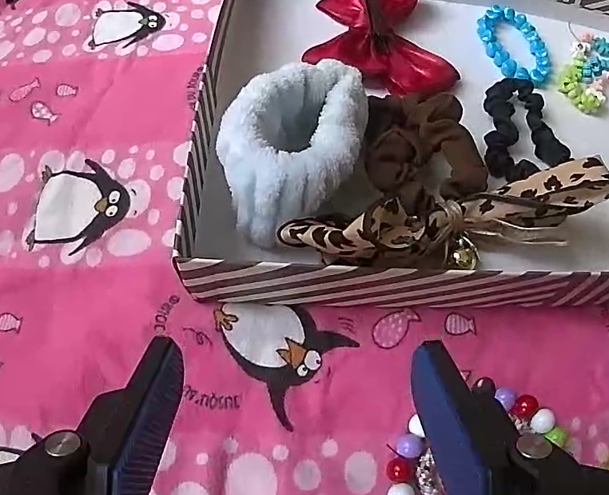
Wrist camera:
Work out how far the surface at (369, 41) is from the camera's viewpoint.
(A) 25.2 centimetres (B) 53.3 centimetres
A

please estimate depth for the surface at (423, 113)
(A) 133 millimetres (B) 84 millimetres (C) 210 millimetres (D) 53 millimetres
C

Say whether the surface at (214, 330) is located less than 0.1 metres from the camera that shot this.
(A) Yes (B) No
B

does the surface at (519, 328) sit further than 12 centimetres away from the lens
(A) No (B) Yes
B

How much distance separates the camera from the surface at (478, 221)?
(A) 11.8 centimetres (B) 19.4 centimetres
B

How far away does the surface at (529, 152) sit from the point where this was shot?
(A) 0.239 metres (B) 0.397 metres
A

